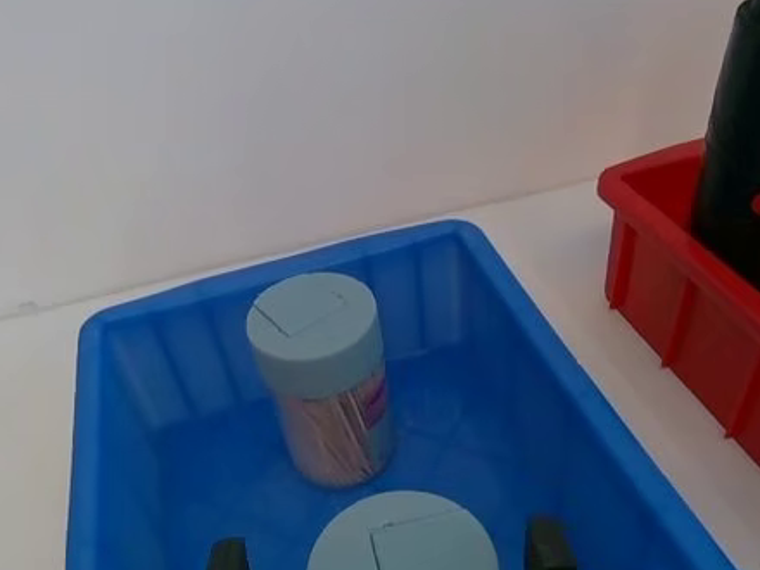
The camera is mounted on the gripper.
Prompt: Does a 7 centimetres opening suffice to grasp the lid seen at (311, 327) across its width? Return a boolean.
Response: True

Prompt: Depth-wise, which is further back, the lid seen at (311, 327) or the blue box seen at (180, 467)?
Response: The blue box.

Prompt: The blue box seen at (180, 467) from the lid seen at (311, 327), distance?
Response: approx 0.108 metres

